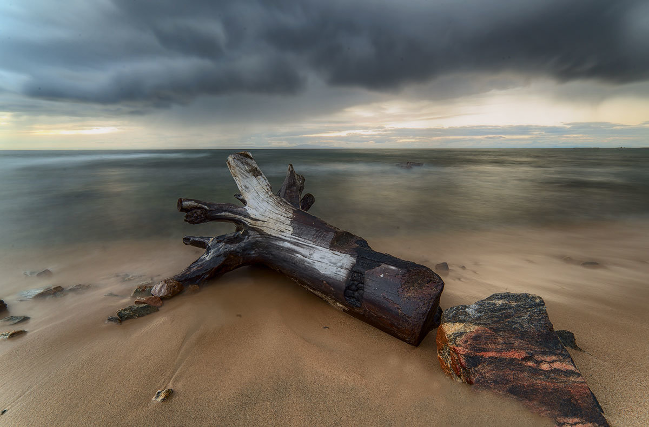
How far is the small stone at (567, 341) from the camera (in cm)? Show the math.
Edge pixels: (555, 331), (583, 351)
Physical size ≈ 28.9 cm
Size in pixels = √((583 − 555)² + (351 − 331)²) = 34 px
Focal length ≈ 280 px
Distance = focal length × physical size / size in pixels = 280 × 28.9 / 34 = 238.0 cm
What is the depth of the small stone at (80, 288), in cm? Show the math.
Edge pixels: (66, 290), (91, 285)
Physical size ≈ 35.6 cm
Size in pixels = √((91 − 66)² + (290 − 285)²) = 25 px
Distance = focal length × physical size / size in pixels = 280 × 35.6 / 25 = 398.7 cm
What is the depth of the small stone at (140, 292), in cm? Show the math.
Edge pixels: (130, 295), (151, 293)
Physical size ≈ 26.3 cm
Size in pixels = √((151 − 130)² + (295 − 293)²) = 21 px
Distance = focal length × physical size / size in pixels = 280 × 26.3 / 21 = 350.7 cm
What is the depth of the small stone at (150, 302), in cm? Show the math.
Edge pixels: (135, 299), (163, 303)
Physical size ≈ 31.3 cm
Size in pixels = √((163 − 135)² + (303 − 299)²) = 28 px
Distance = focal length × physical size / size in pixels = 280 × 31.3 / 28 = 313.0 cm
